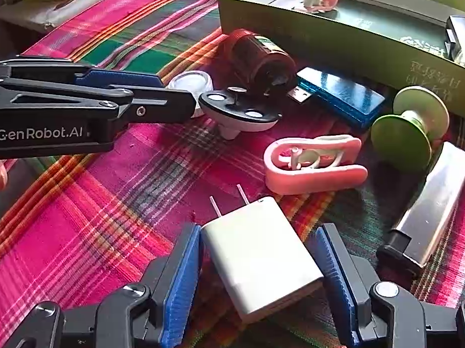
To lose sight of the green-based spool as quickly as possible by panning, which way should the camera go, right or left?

Left.

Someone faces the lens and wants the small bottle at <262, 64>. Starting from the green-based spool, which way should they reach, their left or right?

Right.

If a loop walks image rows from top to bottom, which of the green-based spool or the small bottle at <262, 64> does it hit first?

The small bottle.

